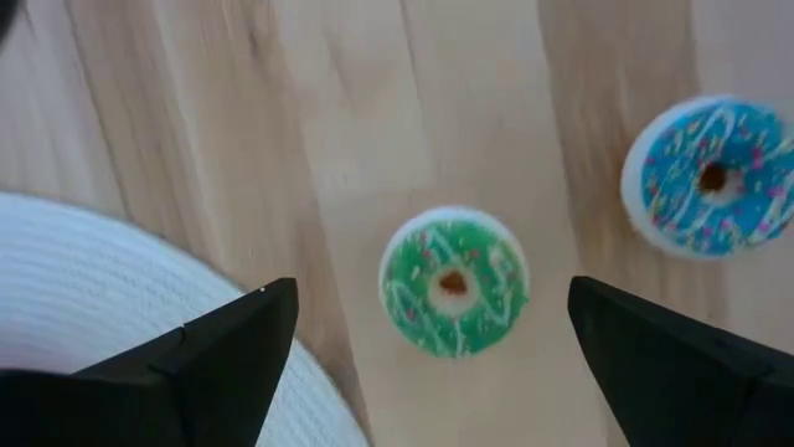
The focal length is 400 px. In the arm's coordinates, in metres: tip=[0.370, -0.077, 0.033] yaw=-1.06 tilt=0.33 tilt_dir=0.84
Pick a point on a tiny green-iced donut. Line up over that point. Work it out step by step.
Tiny green-iced donut: pixel (455, 284)
Spot straight below the gripper: (438, 285)
Error right in the picture: about 0.004 m
Error up in the picture: about 0.000 m
Picture right, in the arm's axes = (cos(yaw), sin(yaw)) = (cos(-1.06), sin(-1.06)) = (0.489, -0.872)
Picture up, in the arm's axes = (-sin(yaw), cos(yaw)) = (0.872, 0.489)
Move = error right * picture right + error up * picture up = 0.004 * (0.489, -0.872) + 0.000 * (0.872, 0.489) = (0.002, -0.003) m
New position = tip + move = (0.370, -0.077) + (0.002, -0.003) = (0.372, -0.080) m
Length of the move = sqrt(0.002^2 + (-0.003)^2) = 0.004 m
Lined up to begin with (within 0.02 m)? 0.004 < 0.02, so yes
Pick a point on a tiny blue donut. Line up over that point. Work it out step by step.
Tiny blue donut: pixel (710, 176)
Spot straight below the gripper: (438, 285)
Error right in the picture: about 0.079 m
Error up in the picture: about 0.033 m
Picture right, in the arm's axes = (cos(yaw), sin(yaw)) = (cos(-1.06), sin(-1.06)) = (0.489, -0.872)
Picture up, in the arm's axes = (-sin(yaw), cos(yaw)) = (0.872, 0.489)
Move = error right * picture right + error up * picture up = 0.079 * (0.489, -0.872) + 0.033 * (0.872, 0.489) = (0.067, -0.053) m
New position = tip + move = (0.370, -0.077) + (0.067, -0.053) = (0.437, -0.130) m
Length of the move = sqrt(0.067^2 + (-0.053)^2) = 0.085 m
Lined up to begin with (within 0.02 m)? 0.085 >= 0.02, so no
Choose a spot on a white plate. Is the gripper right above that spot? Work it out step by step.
White plate: pixel (101, 298)
Spot straight below the gripper: (438, 285)
Error right in the picture: about -0.134 m
Error up in the picture: about -0.010 m
Picture right, in the arm's axes = (cos(yaw), sin(yaw)) = (cos(-1.06), sin(-1.06)) = (0.489, -0.872)
Picture up, in the arm's axes = (-sin(yaw), cos(yaw)) = (0.872, 0.489)
Move = error right * picture right + error up * picture up = -0.134 * (0.489, -0.872) + (-0.010) * (0.872, 0.489) = (-0.074, 0.112) m
New position = tip + move = (0.370, -0.077) + (-0.074, 0.112) = (0.296, 0.035) m
Length of the move = sqrt((-0.074)^2 + 0.112^2) = 0.134 m
Lined up (within 0.02 m)? 0.134 >= 0.02, so no
